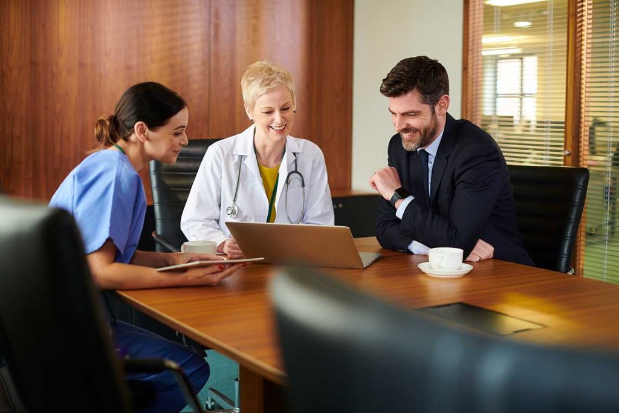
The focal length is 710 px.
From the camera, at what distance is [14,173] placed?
4.18m

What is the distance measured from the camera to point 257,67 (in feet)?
9.40

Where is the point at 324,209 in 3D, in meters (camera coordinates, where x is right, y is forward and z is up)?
(0.06, 2.99, -0.01)

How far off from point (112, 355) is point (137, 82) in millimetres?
3627

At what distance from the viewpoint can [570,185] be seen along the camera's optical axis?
8.88 ft

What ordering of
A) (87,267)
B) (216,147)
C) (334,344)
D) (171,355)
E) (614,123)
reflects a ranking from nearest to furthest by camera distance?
(334,344) < (87,267) < (171,355) < (216,147) < (614,123)

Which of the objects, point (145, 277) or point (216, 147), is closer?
point (145, 277)

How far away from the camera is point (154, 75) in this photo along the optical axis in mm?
4605

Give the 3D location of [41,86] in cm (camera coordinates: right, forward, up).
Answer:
(-158, 420, 71)

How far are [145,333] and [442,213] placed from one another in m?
1.12

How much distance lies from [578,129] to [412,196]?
6.78ft

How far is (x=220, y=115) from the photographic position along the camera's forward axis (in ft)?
16.1

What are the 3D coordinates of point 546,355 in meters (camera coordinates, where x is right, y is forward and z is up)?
(0.16, 0.47, -0.10)

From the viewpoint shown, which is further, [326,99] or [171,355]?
[326,99]

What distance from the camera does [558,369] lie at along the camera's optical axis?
1.53 feet

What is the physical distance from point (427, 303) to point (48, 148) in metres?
3.21

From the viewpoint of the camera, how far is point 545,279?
205cm

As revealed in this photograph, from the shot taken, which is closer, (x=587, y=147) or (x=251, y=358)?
(x=251, y=358)

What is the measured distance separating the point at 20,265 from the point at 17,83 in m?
3.36

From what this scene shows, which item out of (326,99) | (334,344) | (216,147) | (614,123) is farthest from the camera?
(326,99)

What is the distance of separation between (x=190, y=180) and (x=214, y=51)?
1.87 meters

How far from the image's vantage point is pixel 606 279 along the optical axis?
4062 mm

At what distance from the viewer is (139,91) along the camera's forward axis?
215cm
